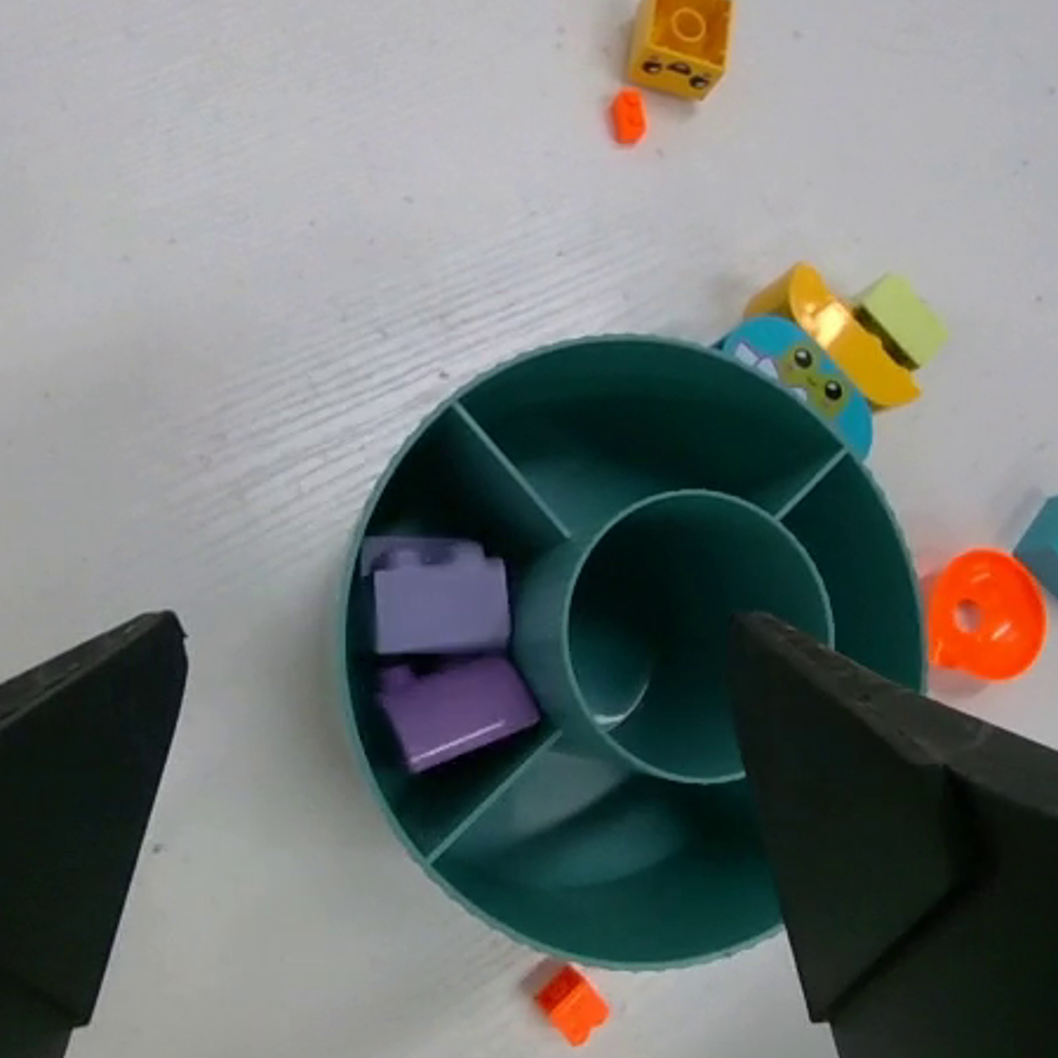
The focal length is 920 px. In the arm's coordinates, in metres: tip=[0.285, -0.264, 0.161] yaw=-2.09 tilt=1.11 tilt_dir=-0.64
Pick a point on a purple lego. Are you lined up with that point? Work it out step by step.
Purple lego: pixel (469, 706)
Going straight down, the gripper lands at: (391, 660)
Error right in the image ≈ 0.017 m
Error up in the image ≈ -0.011 m
Image right, in the arm's axes = (cos(yaw), sin(yaw)) = (cos(-2.09), sin(-2.09)) = (-0.496, -0.868)
Image up, in the arm's axes = (-sin(yaw), cos(yaw)) = (0.868, -0.496)
Move = error right × image right + error up × image up = 0.017 × (-0.496, -0.868) + (-0.011) × (0.868, -0.496) = (-0.018, -0.009) m
New position = tip + move = (0.285, -0.264) + (-0.018, -0.009) = (0.267, -0.273) m
Distance to move = √((-0.018)² + (-0.009)²) = 0.02012 m
Lined up (within 0.02 m)? 0.02012 ≥ 0.02, so no
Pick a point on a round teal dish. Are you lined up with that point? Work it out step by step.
Round teal dish: pixel (584, 443)
Going straight down, the gripper lands at: (391, 660)
Error right in the image ≈ 0.065 m
Error up in the image ≈ 0.070 m
Image right, in the arm's axes = (cos(yaw), sin(yaw)) = (cos(-2.09), sin(-2.09)) = (-0.496, -0.868)
Image up, in the arm's axes = (-sin(yaw), cos(yaw)) = (0.868, -0.496)
Move = error right × image right + error up × image up = 0.065 × (-0.496, -0.868) + 0.070 × (0.868, -0.496) = (0.029, -0.091) m
New position = tip + move = (0.285, -0.264) + (0.029, -0.091) = (0.314, -0.355) m
Distance to move = √(0.029² + (-0.091)²) = 0.096 m
Lined up (within 0.02 m)? 0.096 ≥ 0.02, so no
